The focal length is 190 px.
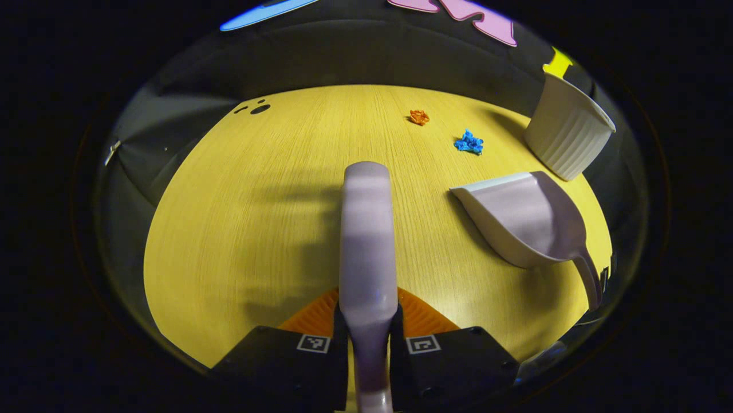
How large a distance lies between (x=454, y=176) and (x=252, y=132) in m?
0.349

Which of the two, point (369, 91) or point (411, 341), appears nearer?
point (411, 341)

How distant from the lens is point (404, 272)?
5.86 inches

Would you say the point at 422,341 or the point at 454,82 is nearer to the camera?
the point at 422,341

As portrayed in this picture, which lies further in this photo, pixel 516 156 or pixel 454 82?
pixel 454 82

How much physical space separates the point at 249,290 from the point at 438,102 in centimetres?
50.8

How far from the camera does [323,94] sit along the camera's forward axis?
344 mm

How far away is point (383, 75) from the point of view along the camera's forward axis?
1.200 ft

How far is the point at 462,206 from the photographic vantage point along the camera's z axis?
186 millimetres

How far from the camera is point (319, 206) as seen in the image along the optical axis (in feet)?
0.597

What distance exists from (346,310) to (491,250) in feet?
0.518

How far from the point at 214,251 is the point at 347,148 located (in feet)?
0.724

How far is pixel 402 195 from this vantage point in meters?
0.191

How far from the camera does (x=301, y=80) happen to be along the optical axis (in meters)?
0.360

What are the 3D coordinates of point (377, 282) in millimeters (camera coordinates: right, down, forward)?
(6, 49, 102)

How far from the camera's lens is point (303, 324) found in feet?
0.269

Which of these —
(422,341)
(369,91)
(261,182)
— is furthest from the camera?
(369,91)

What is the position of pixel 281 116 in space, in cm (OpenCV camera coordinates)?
(-16.7, -20.8, 28.8)

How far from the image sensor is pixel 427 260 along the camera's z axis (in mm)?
154

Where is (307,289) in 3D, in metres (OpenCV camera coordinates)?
(-0.051, 0.079, 0.140)

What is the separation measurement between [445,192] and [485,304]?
0.146 meters

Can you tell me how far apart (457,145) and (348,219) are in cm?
22.7

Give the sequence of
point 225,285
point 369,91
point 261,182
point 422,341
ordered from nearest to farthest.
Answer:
point 422,341 → point 225,285 → point 261,182 → point 369,91
